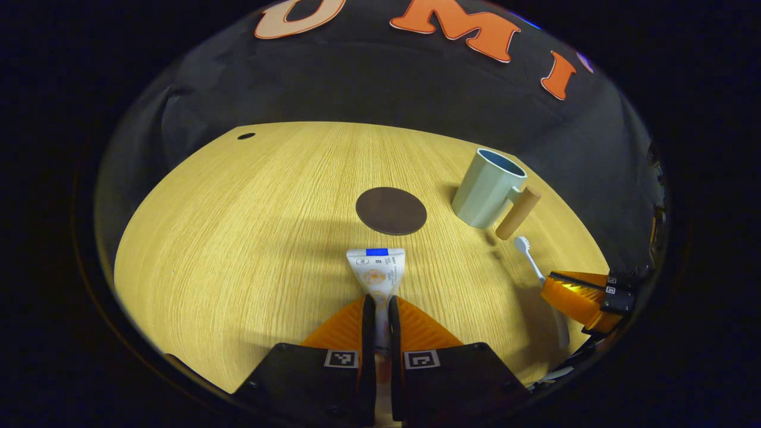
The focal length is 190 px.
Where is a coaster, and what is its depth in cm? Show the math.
Location: (391, 210)
Endpoints: (356, 202), (425, 219)
Span in pixels = sqrt((425 - 356)**2 + (219 - 202)**2) = 71 px
Real span ~ 8.9 cm
Depth = focal length * real span / span in pixels = 190 * 8.9 / 71 = 23.8 cm
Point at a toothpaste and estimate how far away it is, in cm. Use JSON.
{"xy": [377, 272], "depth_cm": 13.3}
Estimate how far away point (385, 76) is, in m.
0.359
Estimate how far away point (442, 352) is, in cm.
6.0
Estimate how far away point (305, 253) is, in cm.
17.2
